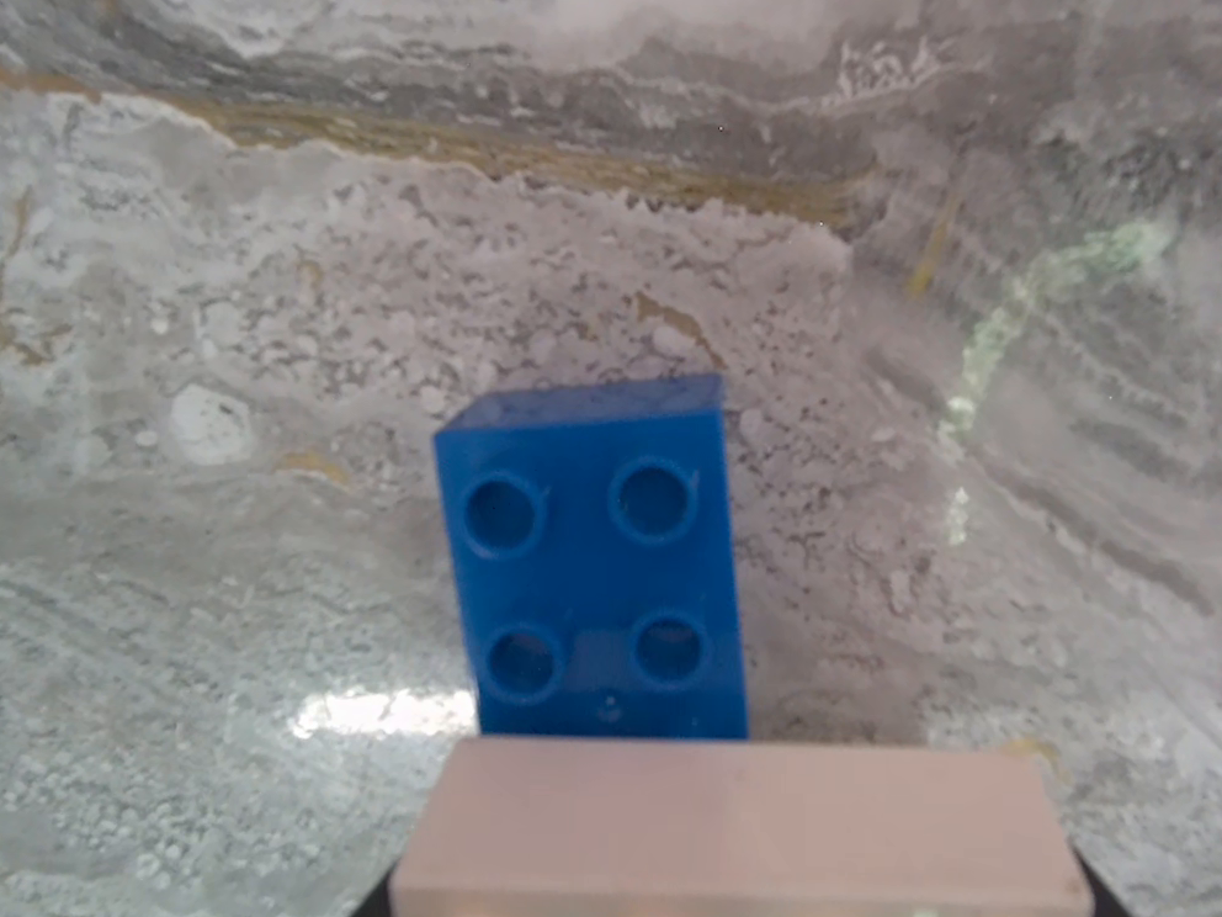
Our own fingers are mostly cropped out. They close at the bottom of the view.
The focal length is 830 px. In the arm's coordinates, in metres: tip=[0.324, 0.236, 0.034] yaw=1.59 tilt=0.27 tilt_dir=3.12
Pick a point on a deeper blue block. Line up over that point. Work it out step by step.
Deeper blue block: at (599, 683)
Where the gripper would land: (733, 887)
Gap right in the image ≈ -0.015 m
Gap up in the image ≈ 0.023 m
Image right, in the arm's axes = (cos(yaw), sin(yaw)) = (cos(1.59), sin(1.59)) = (-0.019, 1.000)
Image up, in the arm's axes = (-sin(yaw), cos(yaw)) = (-1.000, -0.019)
Move = gap right × image right + gap up × image up = -0.015 × (-0.019, 1.000) + 0.023 × (-1.000, -0.019) = (-0.023, -0.015) m
Goal = tip + move = (0.324, 0.236) + (-0.023, -0.015) = (0.301, 0.221) m
Length of the move = √((-0.023)² + (-0.015)²) = 0.027 m
Lined up before the move (within 0.02 m)? 0.027 ≥ 0.02, so no
